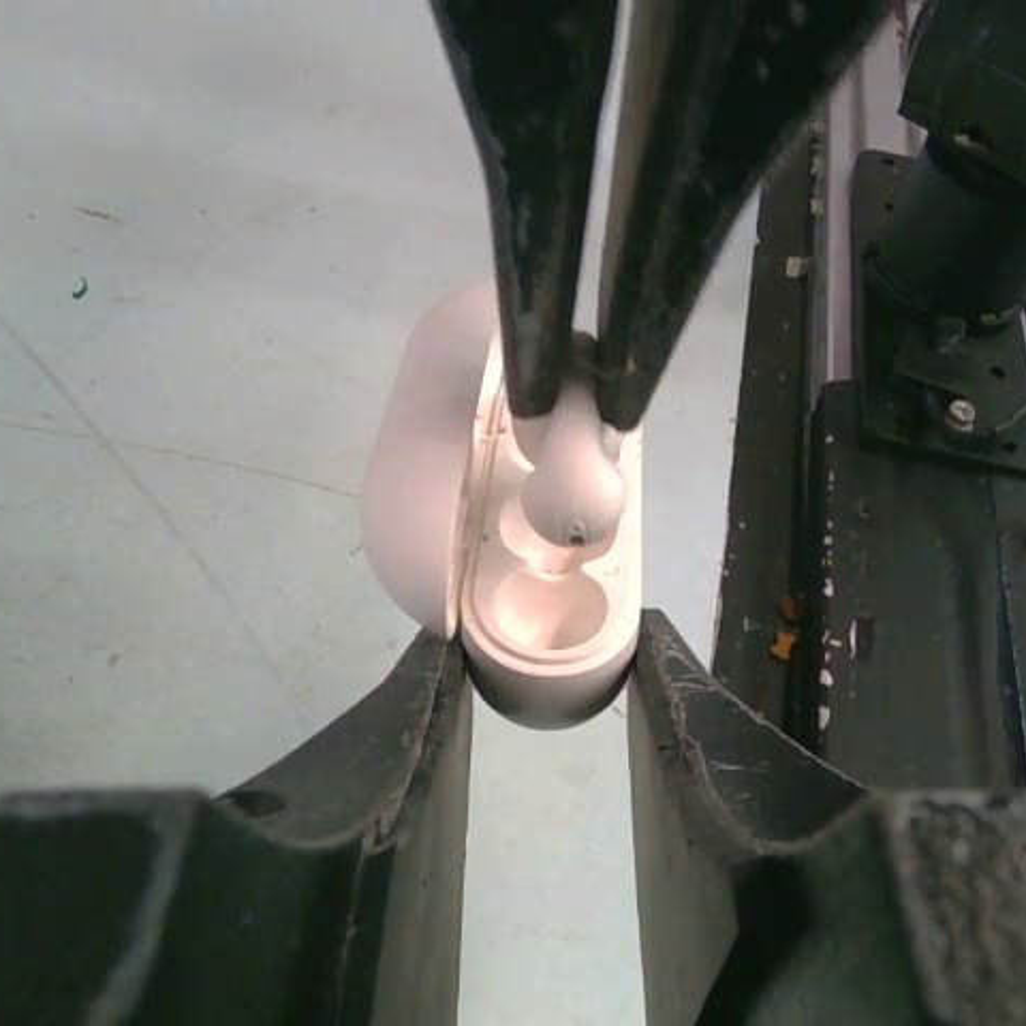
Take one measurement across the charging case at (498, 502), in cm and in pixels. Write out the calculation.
Actual size ~ 4.7 cm
Opposite edges: (392, 393), (636, 642)
Apparent size = sqrt((636 - 392)**2 + (642 - 393)**2) = 349 px
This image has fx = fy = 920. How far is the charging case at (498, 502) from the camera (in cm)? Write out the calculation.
Distance = focal length * actual size / apparent size = 920 * 4.7 / 349 = 12.4 cm
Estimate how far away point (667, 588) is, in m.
0.294
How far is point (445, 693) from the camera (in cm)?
10.5
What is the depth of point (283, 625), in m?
0.270
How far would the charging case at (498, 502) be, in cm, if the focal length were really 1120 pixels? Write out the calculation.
Distance = focal length * actual size / apparent size = 1120 * 4.7 / 349 = 15.1 cm
